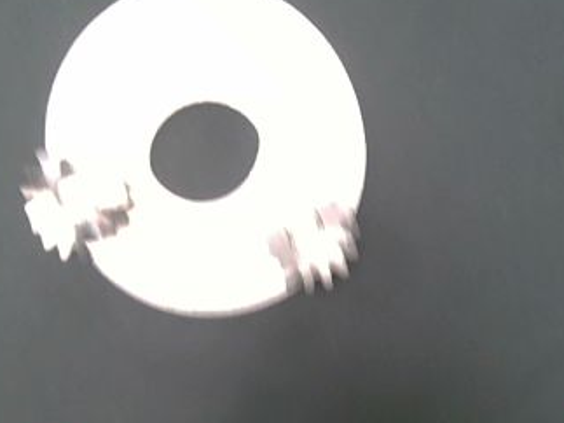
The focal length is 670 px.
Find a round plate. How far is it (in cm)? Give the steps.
Pixel: (205, 156)
Endpoints: (93, 255), (317, 30)
Span in pixels = √((317 − 93)² + (255 − 30)²) = 317 px
Actual span ≈ 14.2 cm
Depth = focal length × actual span ÷ span in pixels = 670 × 14.2 ÷ 317 = 30.0 cm
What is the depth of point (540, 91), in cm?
30.6
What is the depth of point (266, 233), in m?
0.303
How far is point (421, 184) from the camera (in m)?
0.306
